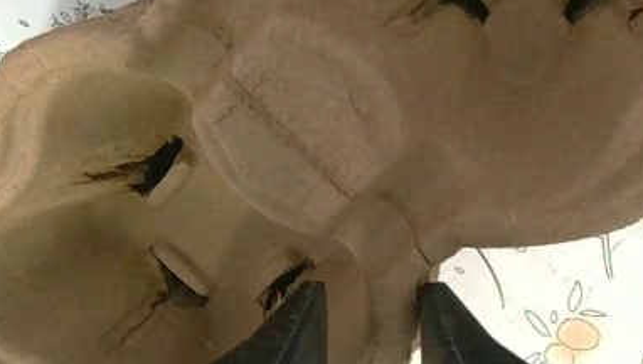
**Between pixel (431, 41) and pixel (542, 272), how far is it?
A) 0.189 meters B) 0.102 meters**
B

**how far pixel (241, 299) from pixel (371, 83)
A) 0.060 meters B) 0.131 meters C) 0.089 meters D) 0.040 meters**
C

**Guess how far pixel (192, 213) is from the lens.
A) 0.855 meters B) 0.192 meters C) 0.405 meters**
B

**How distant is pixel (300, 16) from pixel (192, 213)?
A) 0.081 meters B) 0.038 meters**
A

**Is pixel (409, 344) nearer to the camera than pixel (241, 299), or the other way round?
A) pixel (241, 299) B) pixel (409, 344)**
B

